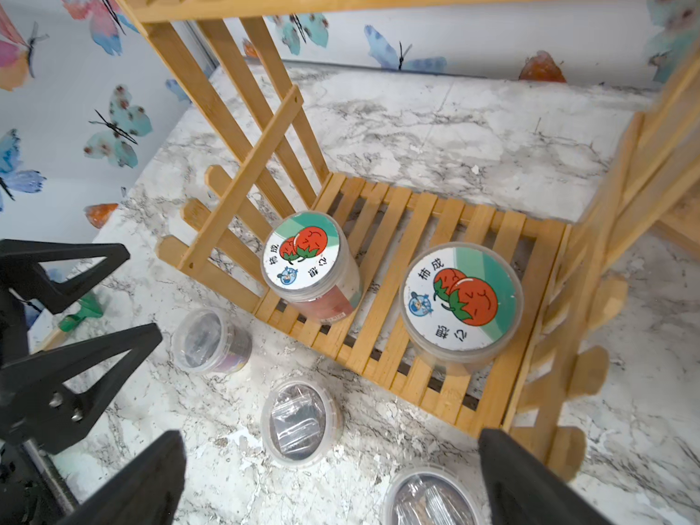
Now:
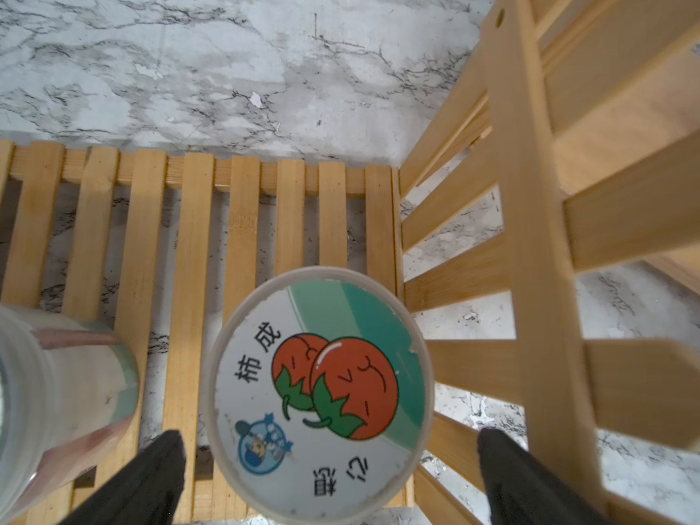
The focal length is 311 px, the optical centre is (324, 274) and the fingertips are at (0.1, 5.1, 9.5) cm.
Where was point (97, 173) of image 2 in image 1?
[375, 195]
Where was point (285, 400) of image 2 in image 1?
[436, 292]
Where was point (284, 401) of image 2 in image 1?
[435, 292]
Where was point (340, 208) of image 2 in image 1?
[512, 242]
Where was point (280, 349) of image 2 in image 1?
[441, 271]
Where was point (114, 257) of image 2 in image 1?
[368, 238]
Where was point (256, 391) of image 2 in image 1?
[424, 284]
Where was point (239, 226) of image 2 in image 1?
[438, 237]
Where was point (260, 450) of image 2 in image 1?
[418, 306]
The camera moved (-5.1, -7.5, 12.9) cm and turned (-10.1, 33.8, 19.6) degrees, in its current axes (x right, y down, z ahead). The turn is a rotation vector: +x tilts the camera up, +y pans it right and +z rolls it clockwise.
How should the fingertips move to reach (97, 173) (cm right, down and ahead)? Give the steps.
In image 1: (375, 195)
Lens distortion: small, but non-square pixels can throw off triangulation
Depth by eye ~ 20.2 cm
Right of the camera ~ -14.8 cm
Down from the camera ~ -6.2 cm
From the fingertips = (right, down, depth) - fingertips = (-14.8, -6.2, 20.2) - (0.1, 5.1, 9.5) = (-14.9, -11.3, 10.7) cm
Between the fingers? no
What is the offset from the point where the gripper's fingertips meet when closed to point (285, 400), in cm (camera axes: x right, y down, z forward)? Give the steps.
In image 1: (436, 292)
Lens distortion: small
Corrected for the turn = (436, 292) rotated by (10.1, -33.8, -19.6) degrees = (240, 230)
Parallax in y = 230 - 400 = -170 px
Pixels from centre = 230 - 274 = -44 px
Depth = (focal length * move down - pixels from centre * move ahead) / parallax = (311 * (-7.5) - (-44) * 12.9) / (-170) = (-2332.5 - (-567.6)) / (-170) = -1764.9 / (-170) = 10.4 cm
Right of the camera ~ -1.3 cm
Down from the camera ~ 3.9 cm
From the fingertips = (right, down, depth) - fingertips = (-1.3, 3.9, 10.4) - (0.1, 5.1, 9.5) = (-1.4, -1.2, 0.9) cm
Between the fingers? maybe
